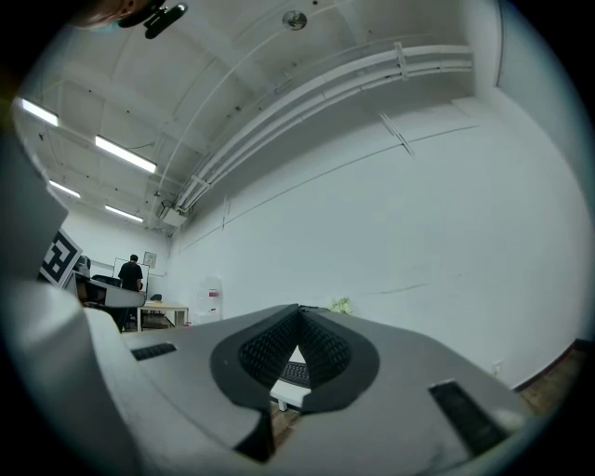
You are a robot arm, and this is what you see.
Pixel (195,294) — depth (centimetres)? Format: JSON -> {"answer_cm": 216.3}
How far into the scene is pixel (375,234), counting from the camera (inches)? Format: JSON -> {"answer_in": 35.7}
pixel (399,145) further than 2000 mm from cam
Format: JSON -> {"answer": false}
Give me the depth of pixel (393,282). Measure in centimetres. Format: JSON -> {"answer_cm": 76.1}
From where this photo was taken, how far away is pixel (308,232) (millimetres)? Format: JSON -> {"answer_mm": 1214}
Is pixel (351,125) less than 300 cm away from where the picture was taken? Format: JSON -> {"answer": true}
